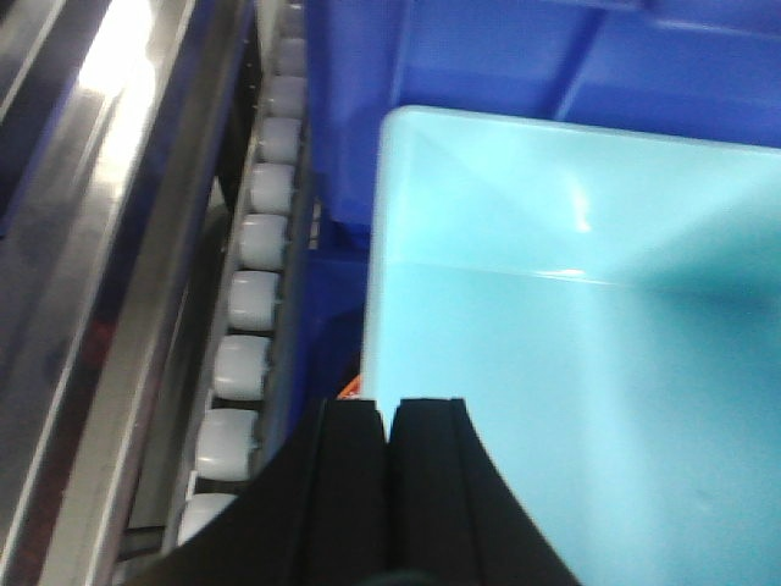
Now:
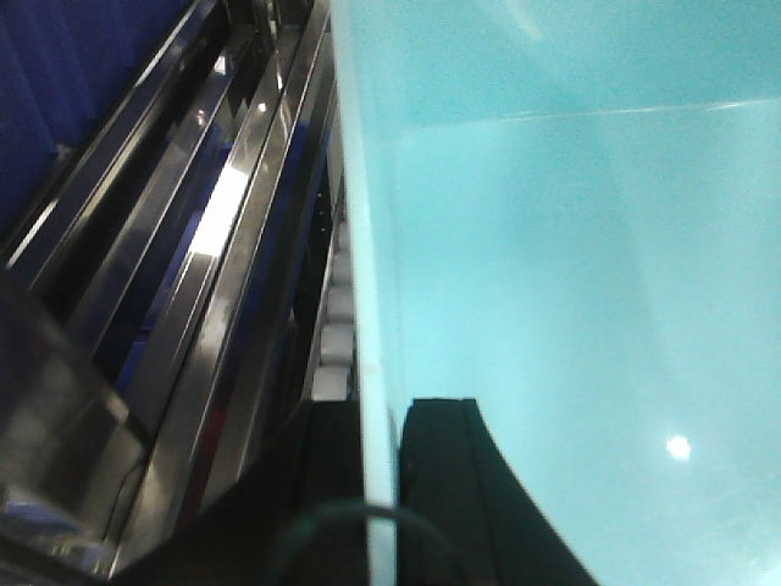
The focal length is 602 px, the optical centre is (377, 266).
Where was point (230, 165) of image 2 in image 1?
[108, 32]
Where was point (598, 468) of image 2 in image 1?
out of view
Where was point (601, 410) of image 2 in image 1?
out of view
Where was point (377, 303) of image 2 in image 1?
moved
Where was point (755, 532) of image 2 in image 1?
out of view
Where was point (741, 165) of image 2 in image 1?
out of view
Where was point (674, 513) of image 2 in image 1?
out of view
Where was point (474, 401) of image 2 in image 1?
on the gripper
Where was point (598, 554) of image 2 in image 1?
out of view
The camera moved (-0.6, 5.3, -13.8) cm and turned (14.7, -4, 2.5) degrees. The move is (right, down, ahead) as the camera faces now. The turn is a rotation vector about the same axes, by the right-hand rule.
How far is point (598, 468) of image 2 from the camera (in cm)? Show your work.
Match in image 1: out of view, so can't triangulate
Depth by eye ≈ 19.0 cm
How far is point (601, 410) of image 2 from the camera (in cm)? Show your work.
Match in image 1: out of view, so can't triangulate
Depth by eye ≈ 19.4 cm
